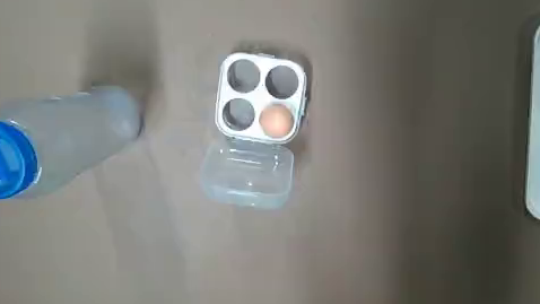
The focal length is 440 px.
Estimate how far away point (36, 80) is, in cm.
56.9
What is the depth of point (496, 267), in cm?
62.4
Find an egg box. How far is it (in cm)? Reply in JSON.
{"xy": [247, 166], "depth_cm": 52.8}
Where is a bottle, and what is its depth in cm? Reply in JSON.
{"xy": [27, 147], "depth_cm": 35.6}
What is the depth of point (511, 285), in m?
0.631
